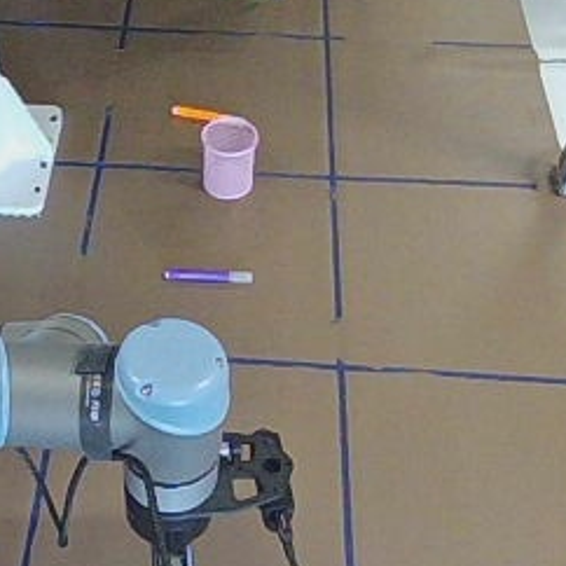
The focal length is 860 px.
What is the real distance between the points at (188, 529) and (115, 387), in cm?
17.0
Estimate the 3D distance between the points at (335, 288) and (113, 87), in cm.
61.3
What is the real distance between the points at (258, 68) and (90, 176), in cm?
42.9
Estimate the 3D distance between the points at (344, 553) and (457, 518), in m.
0.157
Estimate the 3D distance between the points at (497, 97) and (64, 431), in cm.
132.6
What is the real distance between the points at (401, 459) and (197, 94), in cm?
81.5
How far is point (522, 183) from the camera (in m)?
1.460
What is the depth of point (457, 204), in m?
1.432
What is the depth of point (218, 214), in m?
1.412
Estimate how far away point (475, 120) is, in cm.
155.7
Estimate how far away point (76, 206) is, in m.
1.424
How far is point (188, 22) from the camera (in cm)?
172.4
